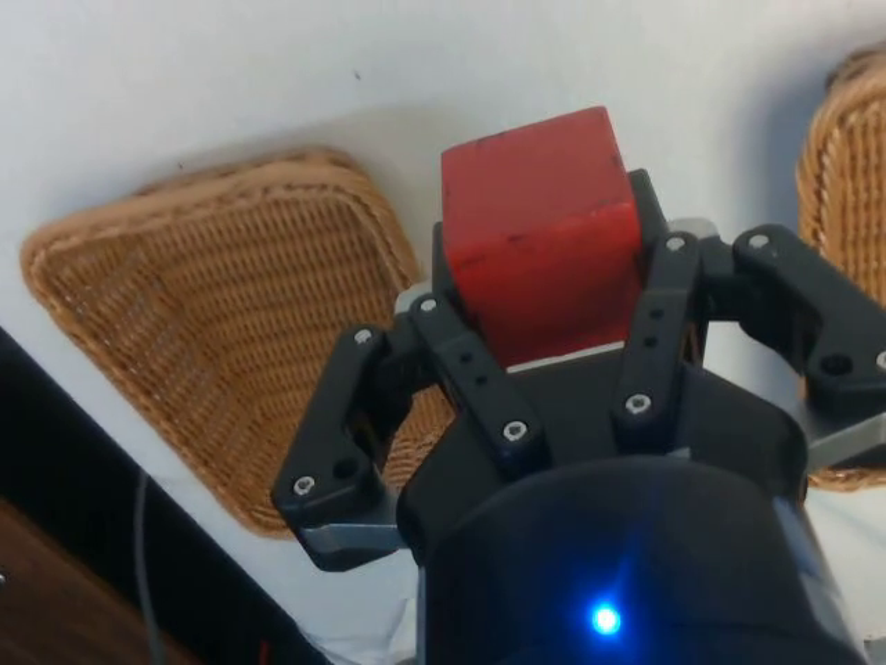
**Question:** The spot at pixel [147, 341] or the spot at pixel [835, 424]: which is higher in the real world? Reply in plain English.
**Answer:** The spot at pixel [835, 424] is higher.

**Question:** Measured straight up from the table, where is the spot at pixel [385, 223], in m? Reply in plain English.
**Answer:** It's 0.063 m up.

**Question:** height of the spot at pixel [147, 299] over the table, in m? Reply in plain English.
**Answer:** It's 0.025 m up.

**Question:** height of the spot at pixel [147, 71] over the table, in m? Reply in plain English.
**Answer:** It's 0.000 m up.

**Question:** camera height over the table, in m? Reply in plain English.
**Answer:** It's 0.370 m up.

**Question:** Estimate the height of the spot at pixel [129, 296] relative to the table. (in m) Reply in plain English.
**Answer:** It's 0.031 m up.

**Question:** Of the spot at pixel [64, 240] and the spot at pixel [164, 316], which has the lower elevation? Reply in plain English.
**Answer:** The spot at pixel [164, 316] is lower.

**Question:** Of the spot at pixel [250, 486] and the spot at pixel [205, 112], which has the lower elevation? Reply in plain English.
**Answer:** The spot at pixel [205, 112] is lower.

